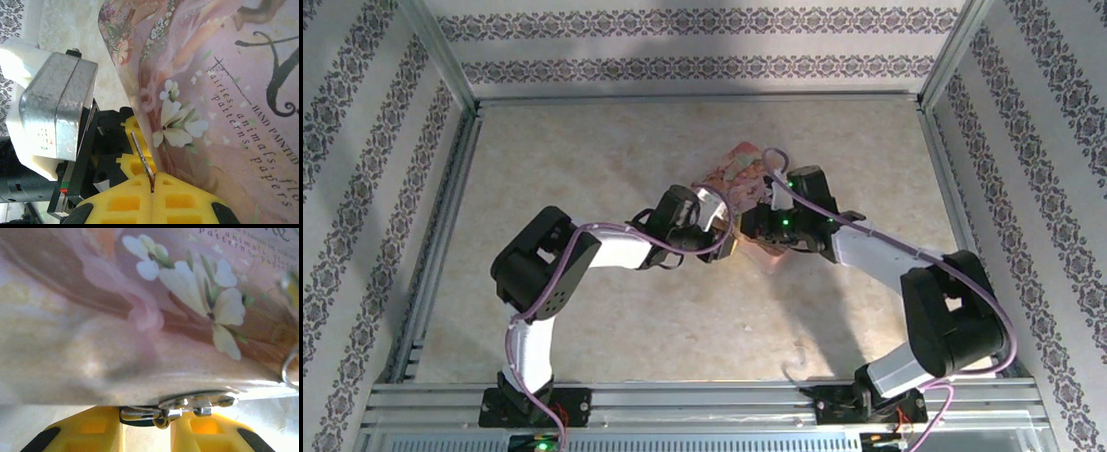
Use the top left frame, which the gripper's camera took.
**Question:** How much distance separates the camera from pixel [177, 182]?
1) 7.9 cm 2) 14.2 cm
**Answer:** 1) 7.9 cm

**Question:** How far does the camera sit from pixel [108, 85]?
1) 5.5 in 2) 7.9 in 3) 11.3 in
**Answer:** 3) 11.3 in

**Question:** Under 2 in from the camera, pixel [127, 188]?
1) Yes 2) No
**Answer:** 2) No

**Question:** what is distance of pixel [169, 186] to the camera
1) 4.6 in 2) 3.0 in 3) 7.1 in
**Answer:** 2) 3.0 in

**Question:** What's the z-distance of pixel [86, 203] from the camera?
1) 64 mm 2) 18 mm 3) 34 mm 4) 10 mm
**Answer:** 1) 64 mm

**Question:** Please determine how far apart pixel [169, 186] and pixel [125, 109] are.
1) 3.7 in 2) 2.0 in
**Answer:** 1) 3.7 in

